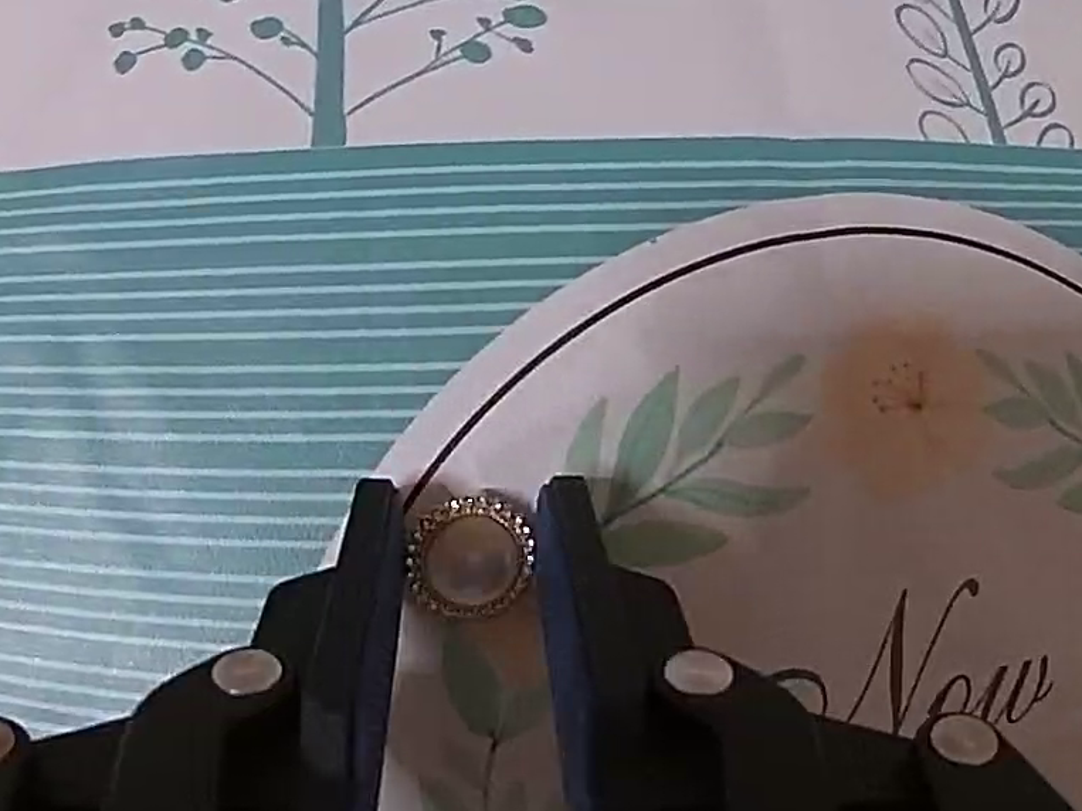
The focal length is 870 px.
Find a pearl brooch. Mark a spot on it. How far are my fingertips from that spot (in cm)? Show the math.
Where the fingertips would meet: at (452, 517), depth: about 13.1 cm
Pearl brooch: at (471, 559), depth: about 12.7 cm
Forward = object depth - fingertip depth = 12.7 - 13.1 = -0.4 cm
Right of the fingertips: about 0.3 cm
Down from the fingertips: about 0.6 cm
Total distance = sqrt(forward^2 + right^2 + down^2) = sqrt((-0.4)^2 + 0.3^2 + 0.6^2) = 0.8 cm
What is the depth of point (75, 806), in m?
0.064
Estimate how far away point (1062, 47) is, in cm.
15.0
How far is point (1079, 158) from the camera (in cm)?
14.2
